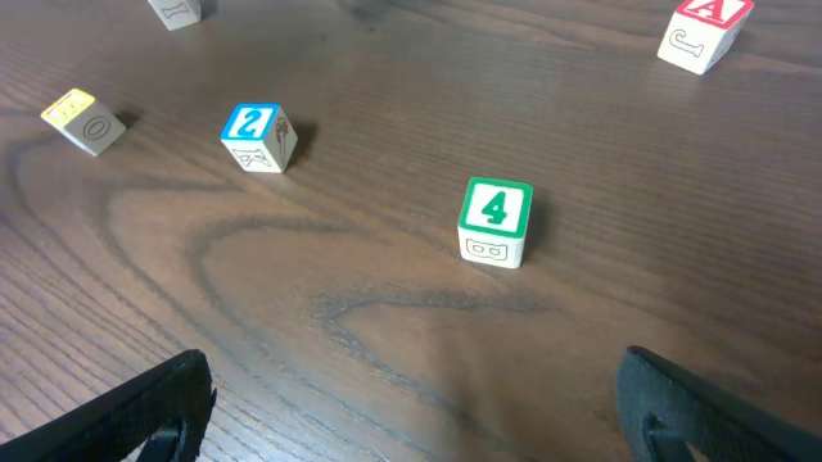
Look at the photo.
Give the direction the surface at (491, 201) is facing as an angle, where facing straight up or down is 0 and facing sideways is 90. 1 degree.
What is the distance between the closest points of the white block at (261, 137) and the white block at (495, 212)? 11.8 cm.
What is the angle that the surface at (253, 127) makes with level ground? 0 degrees.
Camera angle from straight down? 31 degrees.
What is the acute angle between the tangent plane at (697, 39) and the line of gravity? 2 degrees.
